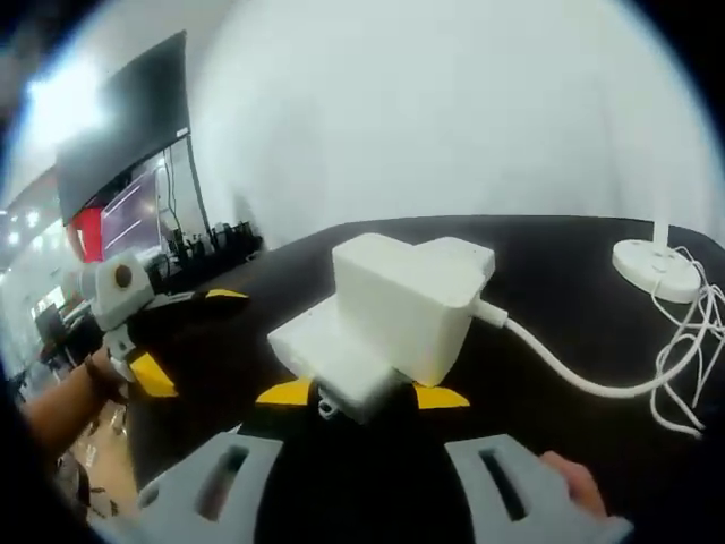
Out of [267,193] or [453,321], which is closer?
[453,321]

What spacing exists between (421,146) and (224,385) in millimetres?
616

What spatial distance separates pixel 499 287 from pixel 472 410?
15.6 centimetres

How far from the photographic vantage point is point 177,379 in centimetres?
16.0

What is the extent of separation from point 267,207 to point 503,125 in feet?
3.580

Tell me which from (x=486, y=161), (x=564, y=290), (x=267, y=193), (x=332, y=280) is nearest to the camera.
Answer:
(x=564, y=290)

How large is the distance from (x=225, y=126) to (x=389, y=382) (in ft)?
5.568

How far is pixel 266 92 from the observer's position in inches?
31.01

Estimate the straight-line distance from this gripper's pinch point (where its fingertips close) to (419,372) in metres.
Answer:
0.035

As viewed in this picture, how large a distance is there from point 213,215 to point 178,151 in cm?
95.4

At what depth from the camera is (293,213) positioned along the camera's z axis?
1.001m

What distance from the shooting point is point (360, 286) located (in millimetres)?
101

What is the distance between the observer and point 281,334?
0.484 ft

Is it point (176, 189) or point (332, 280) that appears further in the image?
point (176, 189)

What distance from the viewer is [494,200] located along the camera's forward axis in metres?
0.475

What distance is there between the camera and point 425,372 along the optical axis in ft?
0.311

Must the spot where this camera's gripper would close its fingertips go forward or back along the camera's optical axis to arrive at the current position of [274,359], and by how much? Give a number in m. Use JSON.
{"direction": "forward", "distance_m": 0.048}

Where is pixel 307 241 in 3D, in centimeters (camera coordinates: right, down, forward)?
(-15.4, -8.8, 63.5)

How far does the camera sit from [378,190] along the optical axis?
67.6 centimetres

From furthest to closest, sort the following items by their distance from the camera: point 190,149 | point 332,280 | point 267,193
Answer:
point 190,149 > point 267,193 > point 332,280

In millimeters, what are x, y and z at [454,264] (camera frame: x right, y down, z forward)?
(36, -4, 90)

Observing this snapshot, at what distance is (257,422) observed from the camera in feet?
0.220

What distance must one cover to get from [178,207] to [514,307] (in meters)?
2.726

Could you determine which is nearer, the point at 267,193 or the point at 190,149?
the point at 267,193

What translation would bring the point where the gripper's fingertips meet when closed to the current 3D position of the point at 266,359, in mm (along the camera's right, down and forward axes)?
(-92, 15, 50)

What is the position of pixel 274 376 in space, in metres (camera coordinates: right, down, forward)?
(-0.065, 0.075, 0.155)

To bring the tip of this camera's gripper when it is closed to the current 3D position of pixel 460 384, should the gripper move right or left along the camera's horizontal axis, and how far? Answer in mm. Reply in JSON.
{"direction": "right", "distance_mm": 42}
